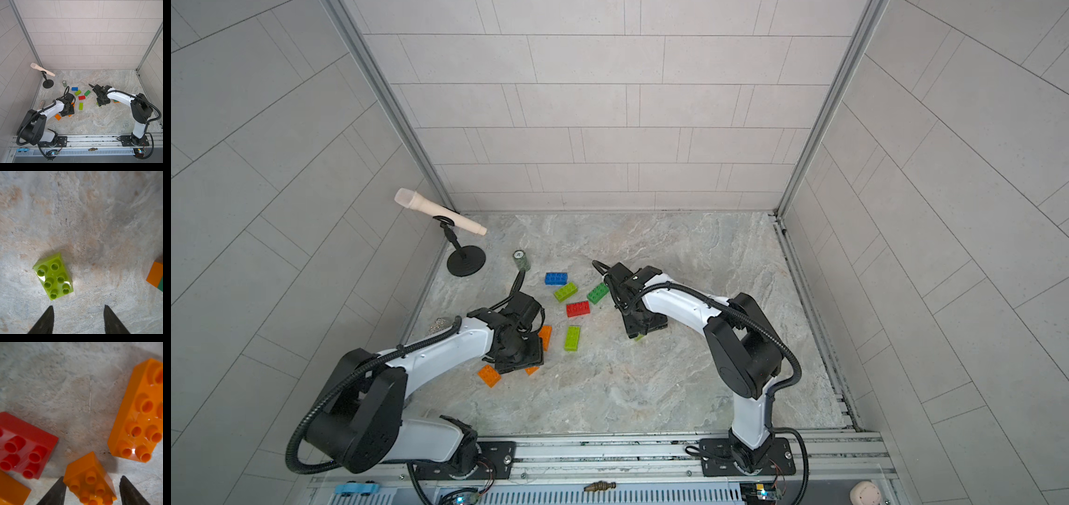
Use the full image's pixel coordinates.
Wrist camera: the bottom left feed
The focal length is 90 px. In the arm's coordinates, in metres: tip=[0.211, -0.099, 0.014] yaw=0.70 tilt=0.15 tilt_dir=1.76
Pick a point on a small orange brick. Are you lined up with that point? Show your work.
Small orange brick: at (87, 465)
Spot straight below the gripper: (93, 478)
Gap right in the picture ~ -0.006 m
Gap up in the picture ~ 0.026 m
Picture right, in the arm's axes = (cos(yaw), sin(yaw)) = (cos(0.70), sin(0.70)) = (0.765, 0.644)
Picture up, in the arm's axes = (-sin(yaw), cos(yaw)) = (-0.644, 0.765)
Move = gap right * picture right + gap up * picture up = -0.006 * (0.765, 0.644) + 0.026 * (-0.644, 0.765) = (-0.021, 0.016) m
Goal = tip + move = (0.211, -0.099) + (-0.021, 0.016) = (0.190, -0.083) m
Length of the move = sqrt((-0.021)**2 + 0.016**2) = 0.026 m
Lined up (within 0.02 m)? 0.026 >= 0.02, so no
